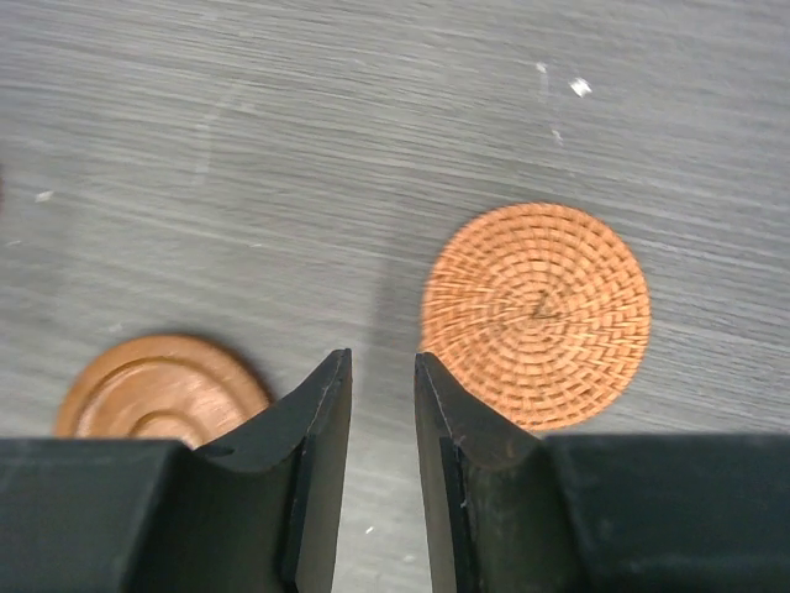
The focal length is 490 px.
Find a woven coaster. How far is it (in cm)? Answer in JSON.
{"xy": [536, 302], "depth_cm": 20.8}
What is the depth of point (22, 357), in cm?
23.6
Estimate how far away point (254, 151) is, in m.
0.228
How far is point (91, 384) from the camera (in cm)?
22.2
